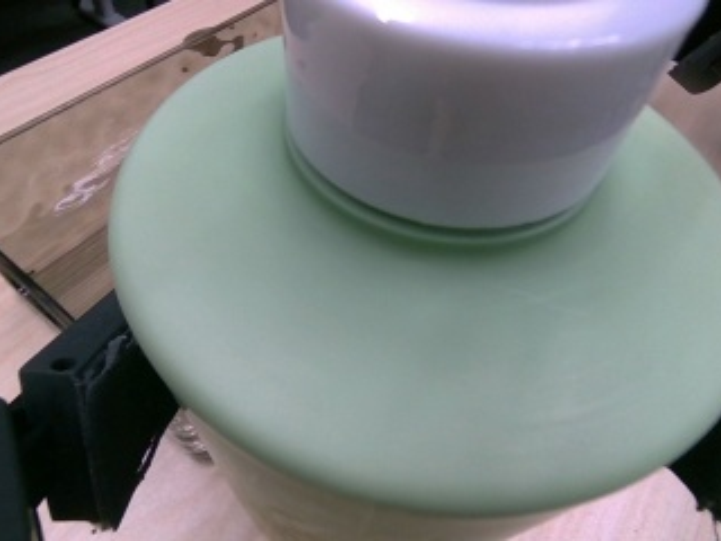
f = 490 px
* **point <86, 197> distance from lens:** 10.5 inches
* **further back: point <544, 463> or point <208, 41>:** point <208, 41>
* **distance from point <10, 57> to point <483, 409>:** 69.3 inches
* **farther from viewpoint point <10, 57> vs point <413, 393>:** point <10, 57>
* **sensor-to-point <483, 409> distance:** 1.8 inches
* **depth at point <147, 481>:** 8.1 inches
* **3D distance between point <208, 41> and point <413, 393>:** 11.3 inches
